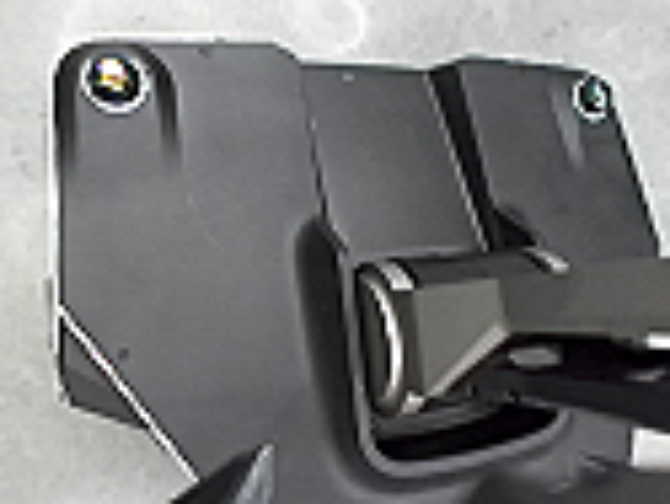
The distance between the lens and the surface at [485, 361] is 31.9cm.
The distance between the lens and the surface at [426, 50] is 90.3cm.
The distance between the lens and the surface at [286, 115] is 47.2cm.
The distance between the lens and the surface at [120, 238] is 40.1cm.
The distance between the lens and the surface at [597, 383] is 27.2cm.
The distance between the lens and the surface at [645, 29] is 109.0cm.
